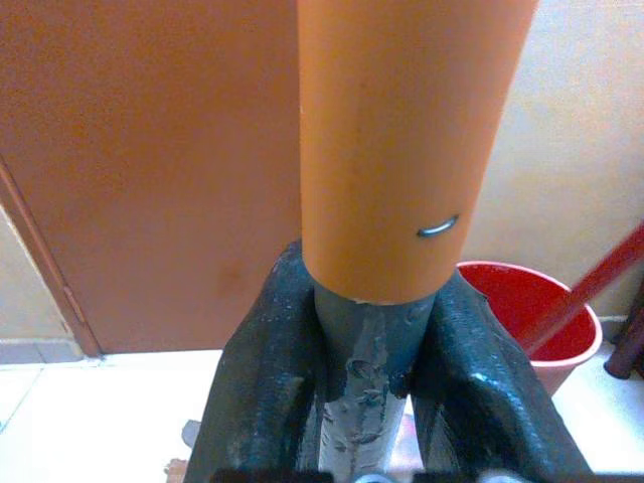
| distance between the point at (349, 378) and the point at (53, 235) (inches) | 36.7 |
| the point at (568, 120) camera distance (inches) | 29.1 |
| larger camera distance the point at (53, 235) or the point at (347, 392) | point at (53, 235) |
